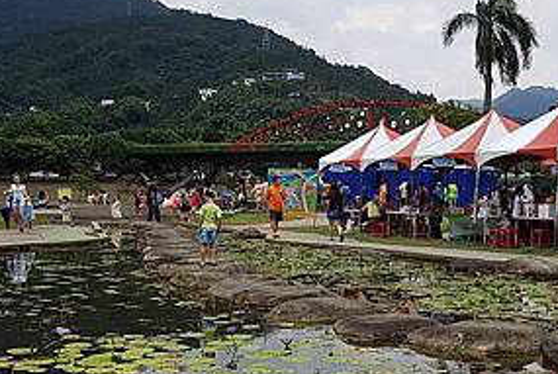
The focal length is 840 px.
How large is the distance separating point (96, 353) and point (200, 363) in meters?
1.03

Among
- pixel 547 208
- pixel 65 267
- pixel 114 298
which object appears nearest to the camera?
pixel 114 298

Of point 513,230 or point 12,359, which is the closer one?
point 12,359

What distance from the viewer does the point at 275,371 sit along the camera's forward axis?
681 centimetres

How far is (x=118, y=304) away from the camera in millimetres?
10585

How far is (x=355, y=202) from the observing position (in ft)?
92.4

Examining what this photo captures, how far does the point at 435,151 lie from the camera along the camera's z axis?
66.6 feet

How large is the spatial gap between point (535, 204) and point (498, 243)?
1.33 m

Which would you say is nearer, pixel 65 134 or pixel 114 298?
pixel 114 298

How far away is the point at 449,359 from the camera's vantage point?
7.08 metres

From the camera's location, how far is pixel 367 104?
62.6m

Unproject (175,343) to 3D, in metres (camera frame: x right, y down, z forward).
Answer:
(-0.97, 1.48, 8.04)

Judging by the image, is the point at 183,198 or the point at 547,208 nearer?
the point at 547,208

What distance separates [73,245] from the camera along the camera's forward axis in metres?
19.6

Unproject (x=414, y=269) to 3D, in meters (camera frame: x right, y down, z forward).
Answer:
(2.34, 1.42, 14.38)

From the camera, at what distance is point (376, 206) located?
74.5 feet

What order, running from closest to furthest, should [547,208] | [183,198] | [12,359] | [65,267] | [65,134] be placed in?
[12,359] < [65,267] < [547,208] < [183,198] < [65,134]

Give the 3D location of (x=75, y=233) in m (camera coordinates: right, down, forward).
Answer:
(-5.31, 1.27, 23.01)

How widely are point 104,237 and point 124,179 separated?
46.7 metres

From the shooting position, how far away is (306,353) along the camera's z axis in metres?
7.45

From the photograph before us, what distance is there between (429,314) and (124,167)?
63.0m

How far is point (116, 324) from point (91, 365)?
6.73 feet

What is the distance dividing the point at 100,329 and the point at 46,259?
8.01 metres
